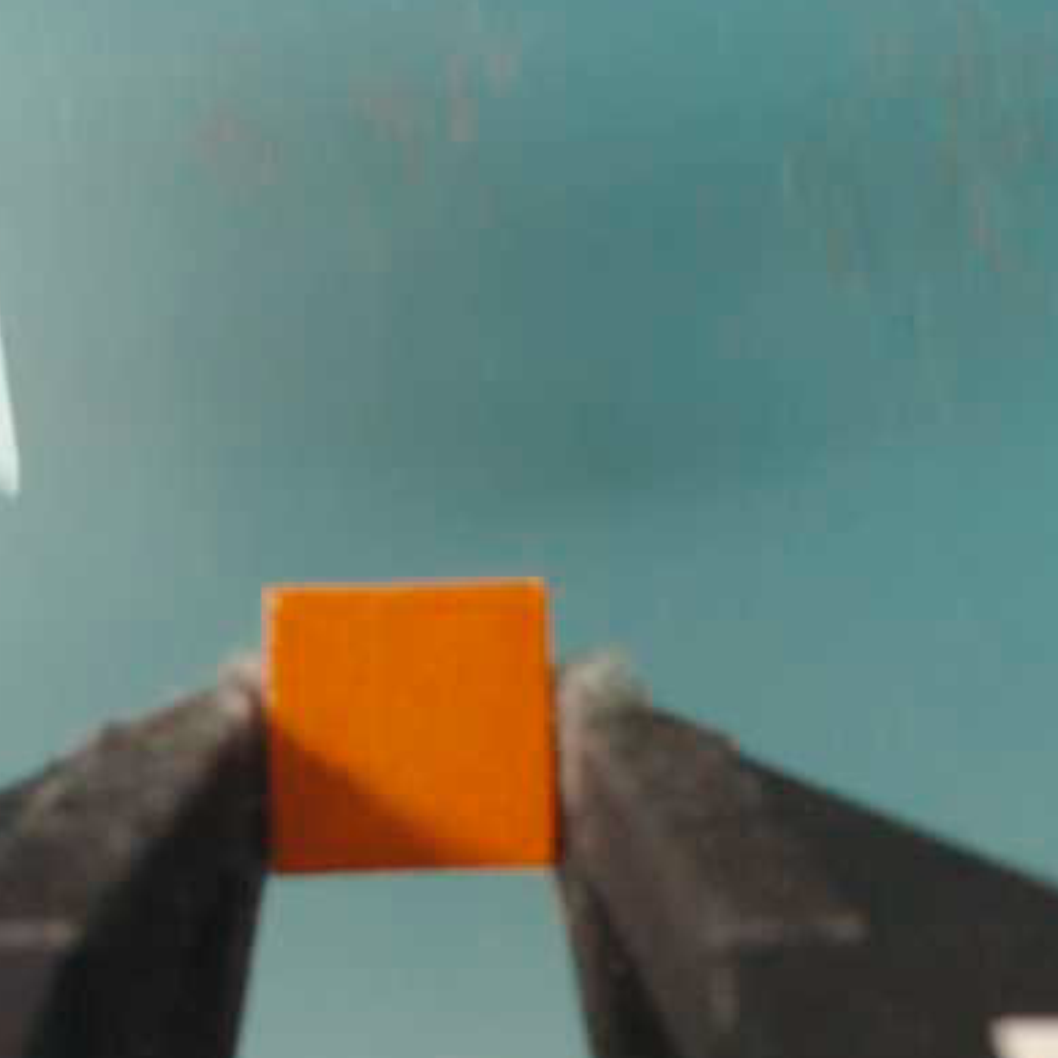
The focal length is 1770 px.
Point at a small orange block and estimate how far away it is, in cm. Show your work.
Location: (409, 689)
Edge pixels: (406, 585), (414, 865)
Apparent size = √((414 − 406)² + (865 − 585)²) = 280 px
True size ≈ 2.3 cm
Depth = focal length × true size ÷ apparent size = 1770 × 2.3 ÷ 280 = 14.5 cm
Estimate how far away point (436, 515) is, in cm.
30.2
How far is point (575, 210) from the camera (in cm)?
30.4
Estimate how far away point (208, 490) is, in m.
0.31
